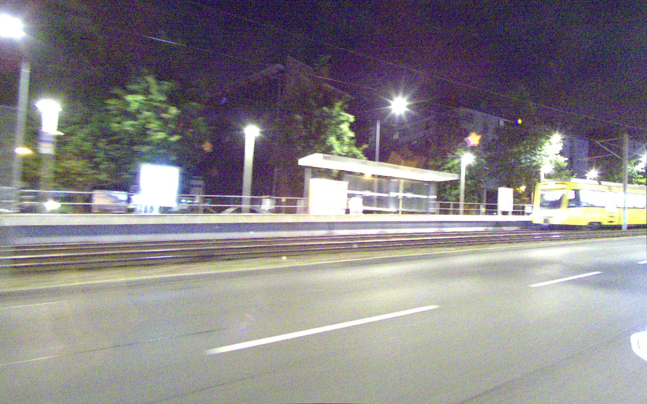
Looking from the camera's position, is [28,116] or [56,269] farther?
[28,116]

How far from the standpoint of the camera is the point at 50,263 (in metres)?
7.30

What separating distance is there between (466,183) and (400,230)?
115 ft

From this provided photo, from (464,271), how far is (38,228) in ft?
47.6

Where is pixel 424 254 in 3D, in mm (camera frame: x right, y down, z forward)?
(2758, 1347, 9341)

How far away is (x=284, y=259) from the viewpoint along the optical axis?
8420 millimetres

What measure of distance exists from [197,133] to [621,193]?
1337 inches

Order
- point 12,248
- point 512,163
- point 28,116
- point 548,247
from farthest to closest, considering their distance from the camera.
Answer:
point 512,163 → point 28,116 → point 548,247 → point 12,248

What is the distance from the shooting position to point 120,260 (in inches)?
313

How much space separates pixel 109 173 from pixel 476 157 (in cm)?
3930

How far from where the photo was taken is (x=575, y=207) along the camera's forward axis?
79.2 feet

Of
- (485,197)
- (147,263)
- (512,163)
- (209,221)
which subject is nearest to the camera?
(147,263)

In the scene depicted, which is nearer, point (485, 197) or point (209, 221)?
point (209, 221)

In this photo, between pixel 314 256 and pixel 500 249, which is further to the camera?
pixel 500 249

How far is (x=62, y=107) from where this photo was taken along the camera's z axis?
26.4 metres

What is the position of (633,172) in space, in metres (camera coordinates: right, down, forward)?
(55.16, -5.56, 59.60)

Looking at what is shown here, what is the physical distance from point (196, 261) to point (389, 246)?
647 cm

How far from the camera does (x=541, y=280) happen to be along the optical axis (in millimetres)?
6614

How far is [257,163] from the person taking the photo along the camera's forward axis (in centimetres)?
5032

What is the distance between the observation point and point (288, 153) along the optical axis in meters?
32.5

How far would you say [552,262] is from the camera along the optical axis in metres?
8.69

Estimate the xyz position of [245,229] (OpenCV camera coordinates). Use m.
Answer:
(-3.85, 1.15, 15.90)

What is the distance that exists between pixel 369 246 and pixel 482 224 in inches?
642
